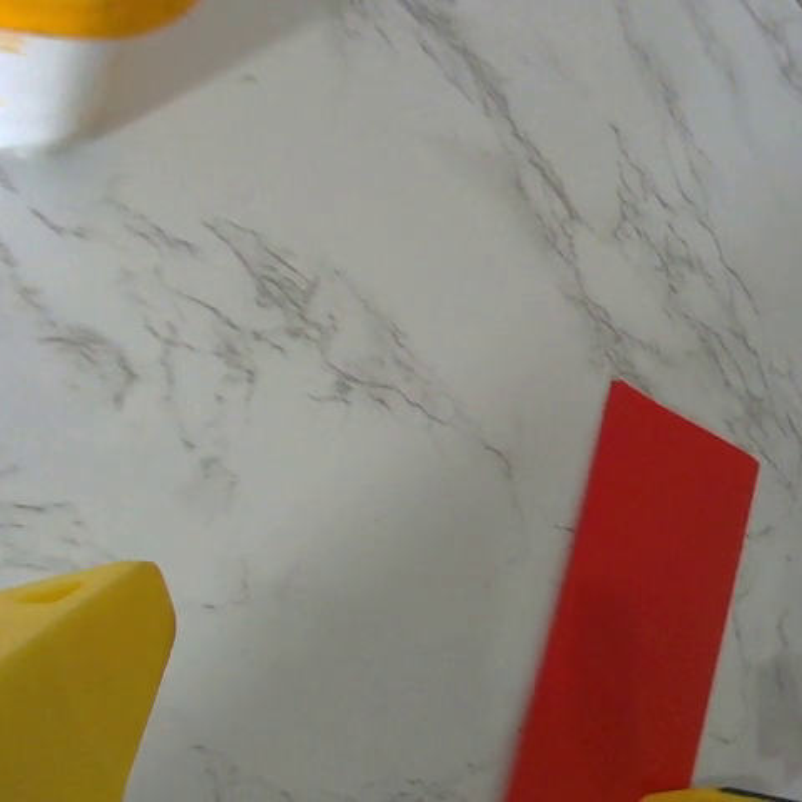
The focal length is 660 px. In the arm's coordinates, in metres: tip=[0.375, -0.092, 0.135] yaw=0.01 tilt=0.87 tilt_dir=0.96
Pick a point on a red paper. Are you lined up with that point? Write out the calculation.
Red paper: pixel (612, 734)
Going straight down, the gripper lands at: (269, 546)
Offset right in the image ≈ 0.137 m
Offset up in the image ≈ -0.077 m
Image right, in the arm's axes = (cos(yaw), sin(yaw)) = (cos(0.01), sin(0.01)) = (1.000, 0.010)
Image up, in the arm's axes = (-sin(yaw), cos(yaw)) = (-0.010, 1.000)
Move = offset right * image right + offset up * image up = 0.137 * (1.000, 0.010) + (-0.077) * (-0.010, 1.000) = (0.138, -0.076) m
Target = tip + move = (0.375, -0.092) + (0.138, -0.076) = (0.513, -0.168) m
Distance to move = sqrt(0.138^2 + (-0.076)^2) = 0.158 m
Lined up (within 0.02 m)? 0.158 >= 0.02, so no
